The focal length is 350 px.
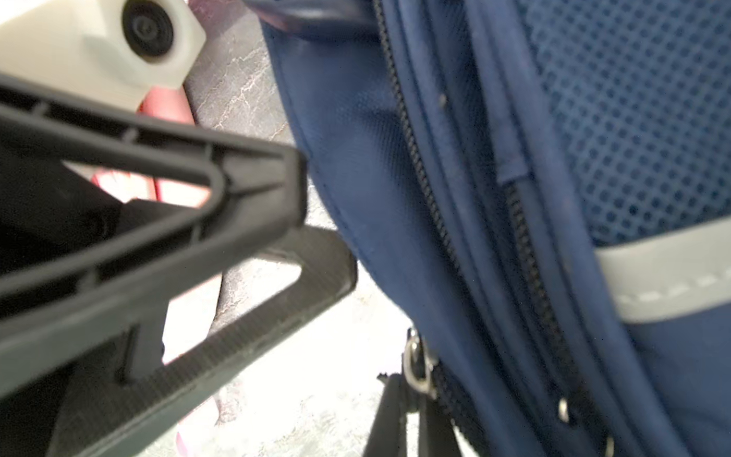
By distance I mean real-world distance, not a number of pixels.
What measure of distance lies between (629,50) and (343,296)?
0.076 meters

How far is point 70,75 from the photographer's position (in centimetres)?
11.5

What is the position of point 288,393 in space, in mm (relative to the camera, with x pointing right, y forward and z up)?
(-49, 248, -100)

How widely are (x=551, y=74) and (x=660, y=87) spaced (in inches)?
0.65

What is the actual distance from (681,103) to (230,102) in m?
0.216

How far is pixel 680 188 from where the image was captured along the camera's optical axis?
47mm

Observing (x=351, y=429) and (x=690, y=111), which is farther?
(x=351, y=429)

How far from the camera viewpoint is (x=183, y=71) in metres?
0.141

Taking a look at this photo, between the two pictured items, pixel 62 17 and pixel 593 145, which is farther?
pixel 62 17

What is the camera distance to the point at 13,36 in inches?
4.13

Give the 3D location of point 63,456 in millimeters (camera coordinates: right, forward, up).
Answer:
(-65, 89, -46)

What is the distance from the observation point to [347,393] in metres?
0.220

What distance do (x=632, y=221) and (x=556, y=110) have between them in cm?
2.0

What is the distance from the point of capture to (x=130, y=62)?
0.123 metres

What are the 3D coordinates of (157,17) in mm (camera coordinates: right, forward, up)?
(-73, 128, 70)

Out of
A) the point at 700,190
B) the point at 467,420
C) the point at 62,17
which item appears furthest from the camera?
the point at 62,17

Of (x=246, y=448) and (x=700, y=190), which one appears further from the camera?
(x=246, y=448)

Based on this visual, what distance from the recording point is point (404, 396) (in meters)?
0.092

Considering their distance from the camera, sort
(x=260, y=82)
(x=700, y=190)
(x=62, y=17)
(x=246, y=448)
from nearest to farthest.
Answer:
(x=700, y=190) < (x=62, y=17) < (x=260, y=82) < (x=246, y=448)

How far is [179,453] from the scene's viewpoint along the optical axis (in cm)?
33.6

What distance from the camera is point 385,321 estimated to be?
0.195 metres

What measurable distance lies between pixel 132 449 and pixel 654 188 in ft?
0.400

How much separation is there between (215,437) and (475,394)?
0.945 feet
